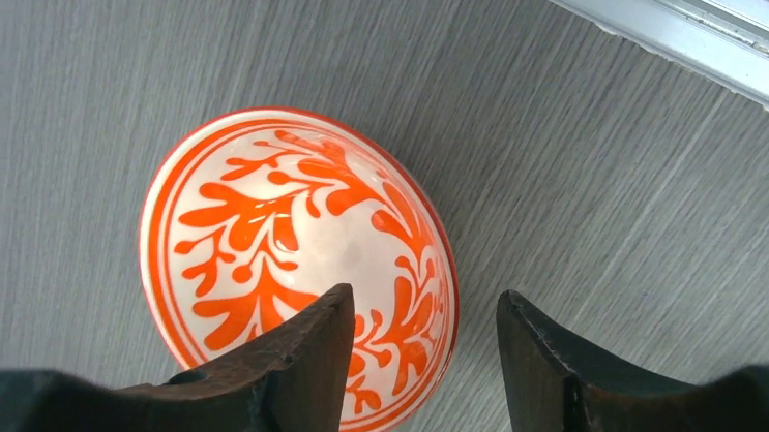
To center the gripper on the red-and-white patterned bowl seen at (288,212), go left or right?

left

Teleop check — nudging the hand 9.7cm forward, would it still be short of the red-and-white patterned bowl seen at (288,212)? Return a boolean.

false

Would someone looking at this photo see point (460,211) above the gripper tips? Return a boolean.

true

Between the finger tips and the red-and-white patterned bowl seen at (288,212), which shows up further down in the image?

the finger tips

